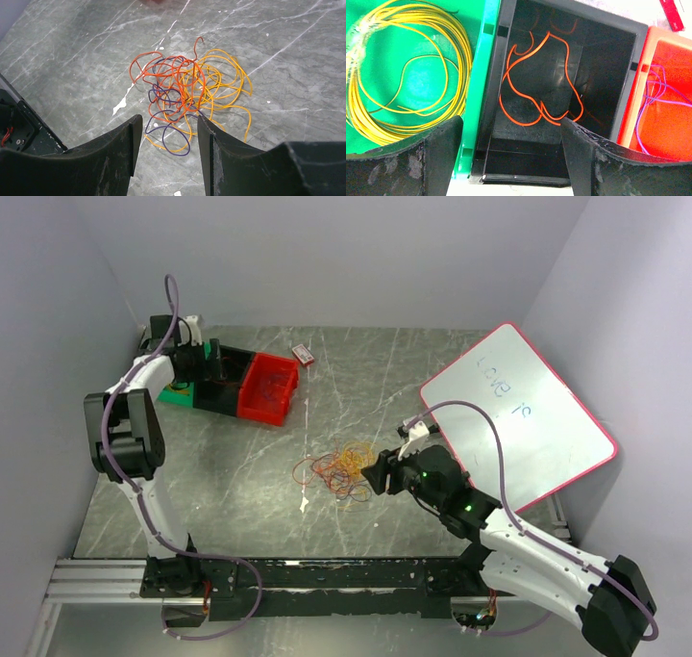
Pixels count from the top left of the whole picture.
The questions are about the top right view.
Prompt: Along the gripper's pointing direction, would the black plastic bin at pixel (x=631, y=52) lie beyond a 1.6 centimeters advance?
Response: yes

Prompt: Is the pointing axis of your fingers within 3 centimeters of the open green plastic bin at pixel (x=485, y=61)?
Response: no

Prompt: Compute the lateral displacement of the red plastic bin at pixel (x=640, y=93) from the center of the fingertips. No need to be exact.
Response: Close to 10 centimeters right.

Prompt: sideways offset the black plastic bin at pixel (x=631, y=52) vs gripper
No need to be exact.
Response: Approximately 9 centimeters right.

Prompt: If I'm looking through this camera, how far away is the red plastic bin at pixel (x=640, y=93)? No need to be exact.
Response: It's about 14 centimeters away.

